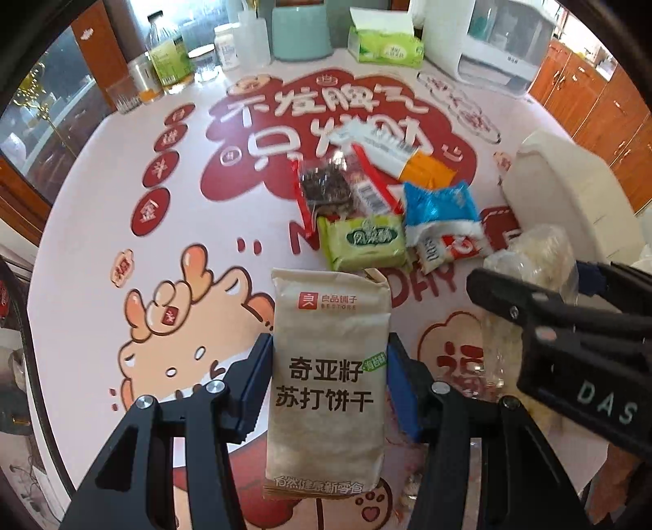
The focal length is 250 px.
In this photo, of the beige cracker pack at 328,375 and the green packet at 363,239, the one closer to the camera is the beige cracker pack.
Of the spot at pixel 188,176 and the spot at pixel 144,383, the one farther from the camera is the spot at pixel 188,176.
Of the spot at pixel 441,232 and the spot at pixel 241,168, nearest the camera position is the spot at pixel 441,232.
